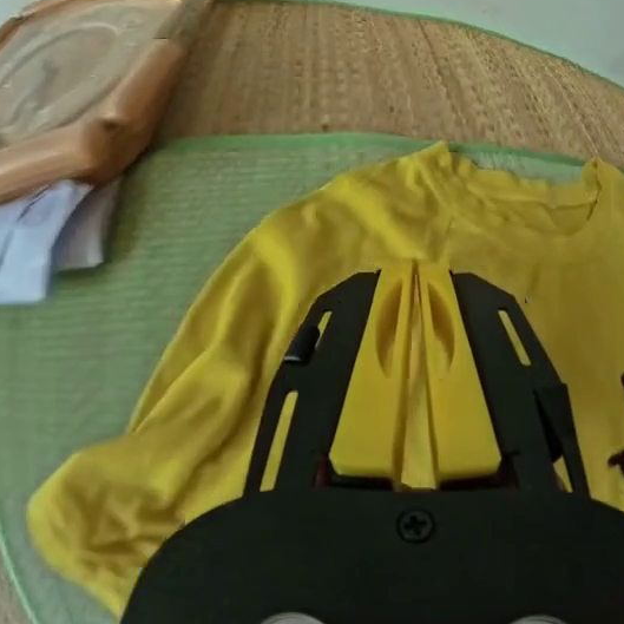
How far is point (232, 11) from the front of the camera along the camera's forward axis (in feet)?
0.952

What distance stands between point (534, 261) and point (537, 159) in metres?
0.126

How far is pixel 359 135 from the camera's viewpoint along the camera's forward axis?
0.233 meters

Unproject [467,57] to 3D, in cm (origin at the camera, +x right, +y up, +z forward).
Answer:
(16.3, 29.9, 28.5)

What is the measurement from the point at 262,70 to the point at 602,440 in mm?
410

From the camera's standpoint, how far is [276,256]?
0.656ft

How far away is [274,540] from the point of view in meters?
0.052

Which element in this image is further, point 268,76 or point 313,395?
point 268,76

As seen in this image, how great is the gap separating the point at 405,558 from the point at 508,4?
551mm

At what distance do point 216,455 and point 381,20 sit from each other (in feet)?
1.483

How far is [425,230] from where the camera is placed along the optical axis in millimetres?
206

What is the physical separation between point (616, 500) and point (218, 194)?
1.165 ft

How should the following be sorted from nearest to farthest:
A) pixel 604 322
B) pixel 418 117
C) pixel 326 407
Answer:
1. pixel 326 407
2. pixel 604 322
3. pixel 418 117

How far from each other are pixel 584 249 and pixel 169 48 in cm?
35.8

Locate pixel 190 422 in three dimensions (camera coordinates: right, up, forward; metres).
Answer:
(-0.066, -0.058, 0.171)

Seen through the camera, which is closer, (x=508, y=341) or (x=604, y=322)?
(x=508, y=341)

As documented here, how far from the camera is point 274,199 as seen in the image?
0.214 metres

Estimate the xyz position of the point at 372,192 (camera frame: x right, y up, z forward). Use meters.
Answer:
(0.038, 0.081, 0.214)

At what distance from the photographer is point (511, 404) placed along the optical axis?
2.56 inches

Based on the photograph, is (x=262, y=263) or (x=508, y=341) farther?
(x=262, y=263)

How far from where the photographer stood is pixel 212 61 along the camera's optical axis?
0.846ft

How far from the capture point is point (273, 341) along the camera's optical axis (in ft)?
0.613

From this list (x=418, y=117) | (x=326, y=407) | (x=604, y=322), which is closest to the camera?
(x=326, y=407)
